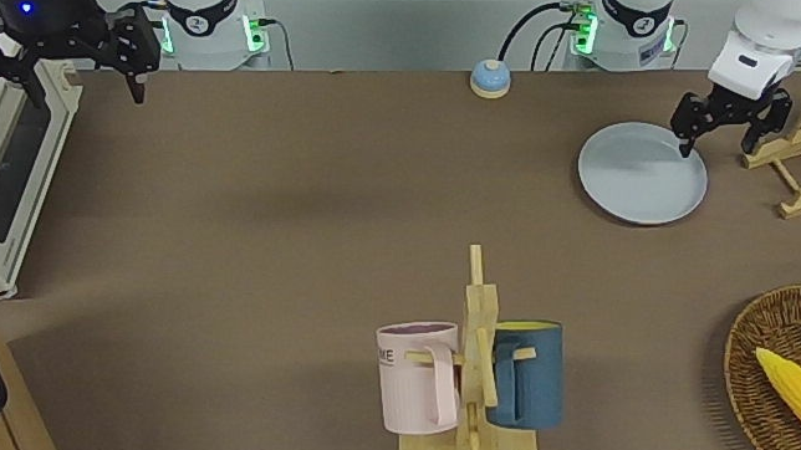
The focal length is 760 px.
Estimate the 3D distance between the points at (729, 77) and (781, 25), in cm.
7.8
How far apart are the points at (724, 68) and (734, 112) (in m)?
0.127
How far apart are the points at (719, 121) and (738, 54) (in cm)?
12.6
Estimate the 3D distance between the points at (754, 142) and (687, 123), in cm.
12.1
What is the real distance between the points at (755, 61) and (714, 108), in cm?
11.1
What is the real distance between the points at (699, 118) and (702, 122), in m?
0.007
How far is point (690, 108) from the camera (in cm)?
98.9
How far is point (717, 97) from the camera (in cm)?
98.1
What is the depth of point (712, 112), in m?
0.996
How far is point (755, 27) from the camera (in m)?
0.880
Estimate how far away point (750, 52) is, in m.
0.895
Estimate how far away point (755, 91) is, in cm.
87.9
